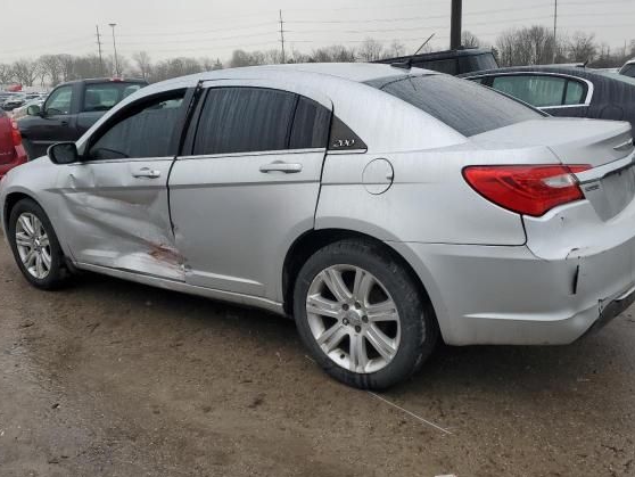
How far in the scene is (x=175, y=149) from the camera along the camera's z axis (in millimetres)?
3776

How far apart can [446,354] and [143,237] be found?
1.98m

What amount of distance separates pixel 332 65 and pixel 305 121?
660mm

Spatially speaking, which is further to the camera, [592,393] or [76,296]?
[76,296]

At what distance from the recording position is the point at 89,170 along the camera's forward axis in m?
4.29

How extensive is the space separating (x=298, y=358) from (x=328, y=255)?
0.81m

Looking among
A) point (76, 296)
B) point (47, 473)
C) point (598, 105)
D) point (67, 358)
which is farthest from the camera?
point (598, 105)

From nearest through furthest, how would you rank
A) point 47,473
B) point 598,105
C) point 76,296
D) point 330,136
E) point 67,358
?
point 47,473 < point 330,136 < point 67,358 < point 76,296 < point 598,105

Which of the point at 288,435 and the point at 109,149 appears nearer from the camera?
the point at 288,435

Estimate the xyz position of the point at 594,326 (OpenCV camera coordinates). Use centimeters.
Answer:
(118, 37, 270)

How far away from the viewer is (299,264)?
11.0ft

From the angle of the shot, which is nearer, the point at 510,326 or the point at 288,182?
the point at 510,326

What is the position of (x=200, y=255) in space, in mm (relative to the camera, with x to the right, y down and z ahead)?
(-667, 97, 3685)

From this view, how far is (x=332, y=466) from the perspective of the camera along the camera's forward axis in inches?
103

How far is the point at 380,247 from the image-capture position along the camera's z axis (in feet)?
9.67

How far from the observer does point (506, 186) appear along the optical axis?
2606 mm

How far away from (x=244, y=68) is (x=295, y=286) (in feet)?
4.66

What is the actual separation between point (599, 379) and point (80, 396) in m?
2.60

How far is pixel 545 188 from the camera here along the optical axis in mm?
2610

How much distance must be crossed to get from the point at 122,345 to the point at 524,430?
2356 millimetres

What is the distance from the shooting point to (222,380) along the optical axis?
3390 millimetres

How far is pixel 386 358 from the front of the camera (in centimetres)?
304

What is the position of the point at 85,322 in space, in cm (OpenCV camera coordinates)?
(-153, 55, 427)
